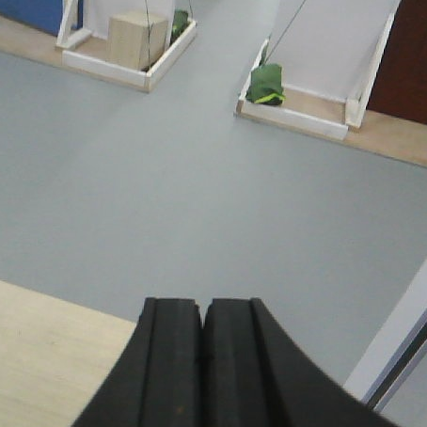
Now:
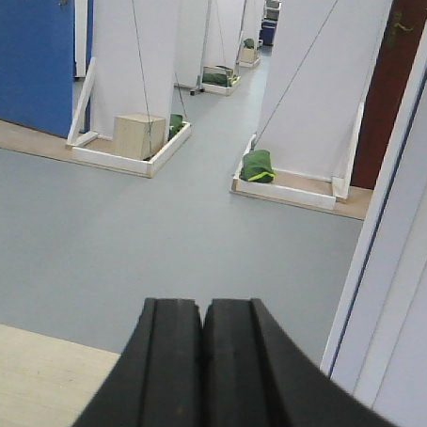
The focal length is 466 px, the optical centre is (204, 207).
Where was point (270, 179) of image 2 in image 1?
[279, 102]
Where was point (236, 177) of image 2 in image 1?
[242, 97]
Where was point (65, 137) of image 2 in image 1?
[55, 35]
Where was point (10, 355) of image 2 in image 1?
out of view
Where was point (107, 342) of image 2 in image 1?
[94, 299]
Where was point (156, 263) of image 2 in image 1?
[149, 203]
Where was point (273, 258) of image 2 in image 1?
[274, 199]
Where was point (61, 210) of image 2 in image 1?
[48, 131]
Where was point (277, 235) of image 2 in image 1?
[282, 171]
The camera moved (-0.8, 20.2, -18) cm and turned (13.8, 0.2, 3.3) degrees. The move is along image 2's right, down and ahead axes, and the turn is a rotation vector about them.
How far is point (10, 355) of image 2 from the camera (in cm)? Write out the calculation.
In image 1: out of view, so can't triangulate
Depth by eye ≈ 140.4 cm
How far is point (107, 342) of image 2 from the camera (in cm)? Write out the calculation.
In image 1: (94, 299)
Lens distortion: small
Without the rotation = (94, 299) rotated by (-13.8, -0.2, -3.3) degrees = (92, 431)
Parallax in y = 431 - 342 = 89 px
Pixels from centre = 431 - 207 = 224 px
Depth = (focal length · move down - pixels from centre · move ahead) / parallax = (466 · 20.2 - 224 · (-18)) / 89 = (9413.2 - (-4032)) / 89 = 13445.2 / 89 = 151.1 cm
